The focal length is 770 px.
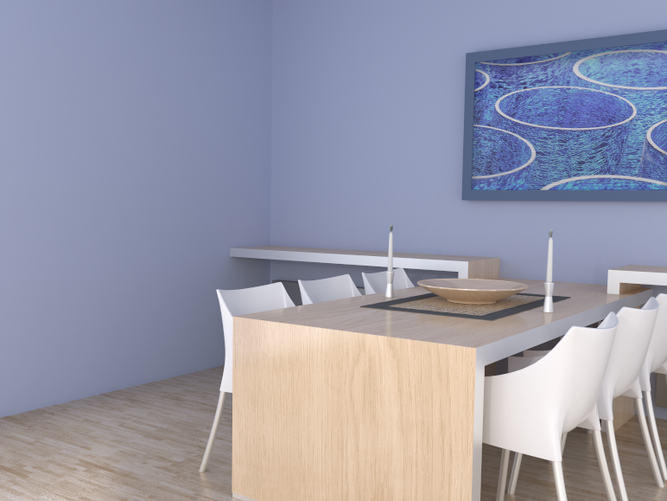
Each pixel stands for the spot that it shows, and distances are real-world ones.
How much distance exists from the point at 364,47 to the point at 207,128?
1206mm

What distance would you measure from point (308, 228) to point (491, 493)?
288 centimetres

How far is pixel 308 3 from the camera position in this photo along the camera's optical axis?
5538 millimetres

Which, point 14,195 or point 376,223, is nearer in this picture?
point 14,195

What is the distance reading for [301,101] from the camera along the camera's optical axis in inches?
221

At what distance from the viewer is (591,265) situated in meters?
4.50

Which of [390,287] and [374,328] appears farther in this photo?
[390,287]

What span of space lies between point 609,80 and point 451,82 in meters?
0.99

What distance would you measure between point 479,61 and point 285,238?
1.91 meters

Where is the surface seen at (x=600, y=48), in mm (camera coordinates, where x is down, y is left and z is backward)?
(-1119, -1473, -4357)

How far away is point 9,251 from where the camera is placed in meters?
4.00

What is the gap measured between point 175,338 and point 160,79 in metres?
1.68

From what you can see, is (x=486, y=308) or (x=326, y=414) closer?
(x=326, y=414)

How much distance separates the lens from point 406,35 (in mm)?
5106

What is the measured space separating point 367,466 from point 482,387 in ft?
1.66

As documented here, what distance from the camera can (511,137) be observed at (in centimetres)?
466

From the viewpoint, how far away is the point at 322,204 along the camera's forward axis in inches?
218

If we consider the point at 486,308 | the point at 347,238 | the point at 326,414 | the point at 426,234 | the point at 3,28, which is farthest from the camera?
the point at 347,238

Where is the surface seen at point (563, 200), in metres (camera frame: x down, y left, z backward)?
(-0.29, -1.32, -4.50)

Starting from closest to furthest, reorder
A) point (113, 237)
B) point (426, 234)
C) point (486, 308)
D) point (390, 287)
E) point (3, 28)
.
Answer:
point (486, 308), point (390, 287), point (3, 28), point (113, 237), point (426, 234)

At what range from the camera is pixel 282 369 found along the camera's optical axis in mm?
2817

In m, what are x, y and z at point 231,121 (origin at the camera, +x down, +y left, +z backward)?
(-0.91, 0.72, -5.40)

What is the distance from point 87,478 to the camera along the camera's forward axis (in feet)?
10.3
